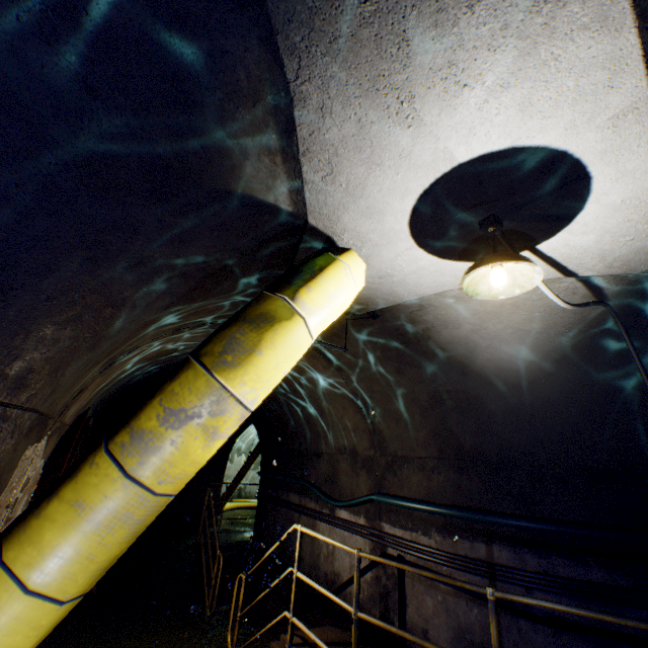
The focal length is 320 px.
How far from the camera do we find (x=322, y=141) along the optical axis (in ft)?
6.09

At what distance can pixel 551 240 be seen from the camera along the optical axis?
96.7 inches

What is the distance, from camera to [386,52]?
56.3 inches

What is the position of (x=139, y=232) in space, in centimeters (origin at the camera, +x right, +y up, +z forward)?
(-120, 60, 211)

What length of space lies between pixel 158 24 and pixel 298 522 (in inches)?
311

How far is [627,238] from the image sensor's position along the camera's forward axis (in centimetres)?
237

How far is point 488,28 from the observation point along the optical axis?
4.35 ft

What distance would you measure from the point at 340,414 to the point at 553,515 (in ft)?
10.9

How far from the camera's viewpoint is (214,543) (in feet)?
26.2

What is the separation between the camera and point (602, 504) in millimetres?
3492

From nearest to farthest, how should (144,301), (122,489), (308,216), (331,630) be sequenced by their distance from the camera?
(122,489) < (308,216) < (144,301) < (331,630)

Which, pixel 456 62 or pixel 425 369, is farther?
pixel 425 369

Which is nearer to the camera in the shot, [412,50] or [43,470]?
[412,50]

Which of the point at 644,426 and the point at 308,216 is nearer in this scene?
the point at 308,216

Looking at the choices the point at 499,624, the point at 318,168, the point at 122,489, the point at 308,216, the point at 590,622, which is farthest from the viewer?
the point at 499,624

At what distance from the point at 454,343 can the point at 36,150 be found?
3.92m

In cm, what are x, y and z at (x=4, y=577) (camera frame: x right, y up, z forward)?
(-115, -91, 117)

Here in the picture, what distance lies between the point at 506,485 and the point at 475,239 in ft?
10.1

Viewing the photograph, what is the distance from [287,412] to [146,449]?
6536mm

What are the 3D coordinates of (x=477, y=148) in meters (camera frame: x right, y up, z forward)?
(0.86, 0.98, 1.82)

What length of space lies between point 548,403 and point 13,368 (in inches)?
193

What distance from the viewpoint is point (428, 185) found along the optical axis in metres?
2.08

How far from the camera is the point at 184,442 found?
55.2 inches
